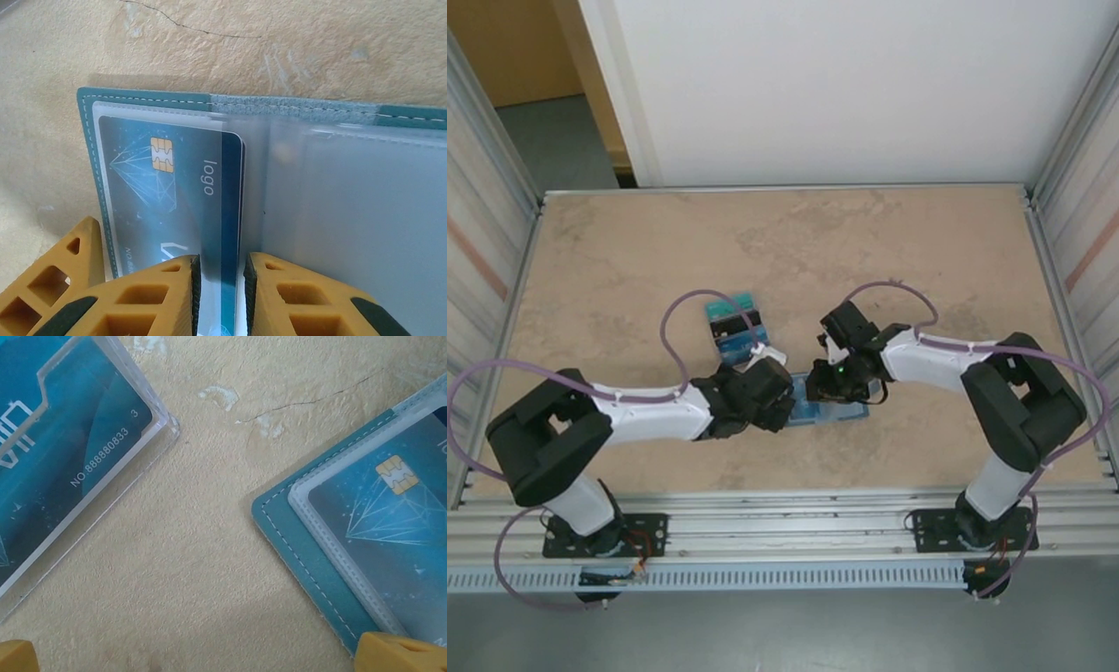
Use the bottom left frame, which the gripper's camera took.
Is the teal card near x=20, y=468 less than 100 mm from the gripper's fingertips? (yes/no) yes
